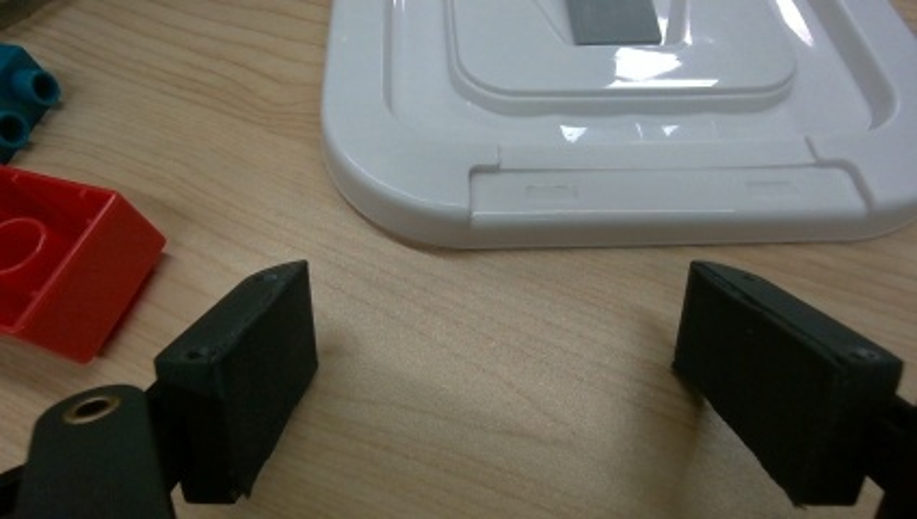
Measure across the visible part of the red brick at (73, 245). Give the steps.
Real span ~ 3.3 cm
Edge pixels: (49, 351), (88, 184)
Span in the image = sqrt((88 - 49)**2 + (351 - 184)**2) = 171 px
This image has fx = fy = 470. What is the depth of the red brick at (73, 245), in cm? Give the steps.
Distance = focal length * real span / span in the image = 470 * 3.3 / 171 = 9.1 cm
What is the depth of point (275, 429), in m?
0.07
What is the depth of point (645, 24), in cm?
13.8
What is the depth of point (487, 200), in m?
0.11
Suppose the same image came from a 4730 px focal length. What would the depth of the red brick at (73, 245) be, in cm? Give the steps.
Distance = focal length * real span / span in the image = 4730 * 3.3 / 171 = 91.3 cm
